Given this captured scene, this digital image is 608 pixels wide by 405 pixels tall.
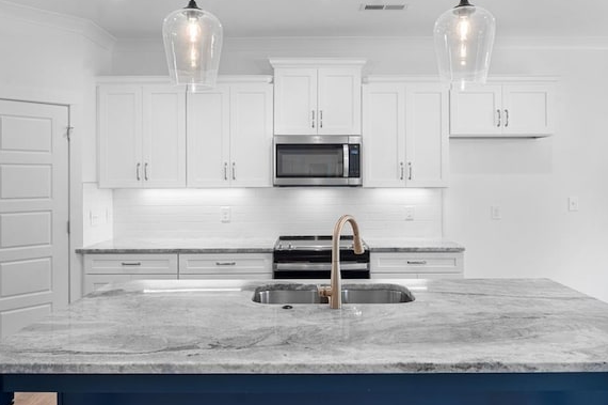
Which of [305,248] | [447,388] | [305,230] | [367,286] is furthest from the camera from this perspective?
[305,230]

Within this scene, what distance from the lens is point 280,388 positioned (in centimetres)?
135

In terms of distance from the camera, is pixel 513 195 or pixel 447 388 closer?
pixel 447 388

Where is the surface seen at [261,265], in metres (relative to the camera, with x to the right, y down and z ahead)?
(-0.32, 0.48, 3.62)

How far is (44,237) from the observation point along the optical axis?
3.57 meters

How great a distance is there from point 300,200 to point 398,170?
91 cm

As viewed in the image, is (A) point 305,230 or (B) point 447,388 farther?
(A) point 305,230

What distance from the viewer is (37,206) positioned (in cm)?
353

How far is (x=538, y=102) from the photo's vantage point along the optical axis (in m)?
3.79

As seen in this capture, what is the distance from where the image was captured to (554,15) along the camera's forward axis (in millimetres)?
3525

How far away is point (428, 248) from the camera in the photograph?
141 inches

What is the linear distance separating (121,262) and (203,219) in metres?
0.82

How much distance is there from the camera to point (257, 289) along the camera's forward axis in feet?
6.94

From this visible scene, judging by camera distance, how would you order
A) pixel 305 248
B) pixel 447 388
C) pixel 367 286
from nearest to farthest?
pixel 447 388 < pixel 367 286 < pixel 305 248

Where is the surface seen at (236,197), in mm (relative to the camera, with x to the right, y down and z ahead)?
(-603, -48, 4197)

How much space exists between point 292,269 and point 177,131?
1477mm

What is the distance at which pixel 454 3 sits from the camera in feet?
10.8

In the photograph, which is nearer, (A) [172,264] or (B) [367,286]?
(B) [367,286]

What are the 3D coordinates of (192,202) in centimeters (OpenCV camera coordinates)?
(-99, 0, 421)

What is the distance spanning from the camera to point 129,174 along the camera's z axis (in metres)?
3.88

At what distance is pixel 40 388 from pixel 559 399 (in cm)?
158

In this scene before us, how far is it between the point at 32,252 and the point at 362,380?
3081mm

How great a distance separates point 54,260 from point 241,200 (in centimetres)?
153
